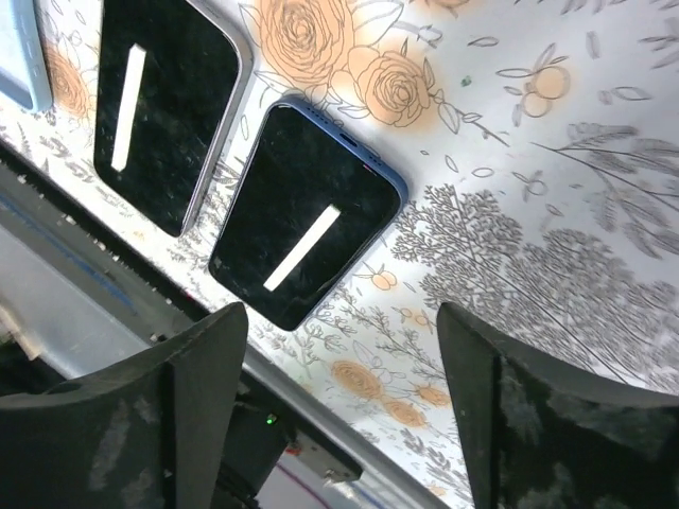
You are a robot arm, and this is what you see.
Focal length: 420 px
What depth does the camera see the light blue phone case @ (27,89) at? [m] 0.257
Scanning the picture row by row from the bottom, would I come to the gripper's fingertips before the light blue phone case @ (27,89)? yes
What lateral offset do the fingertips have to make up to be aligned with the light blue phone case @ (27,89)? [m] left 0.196
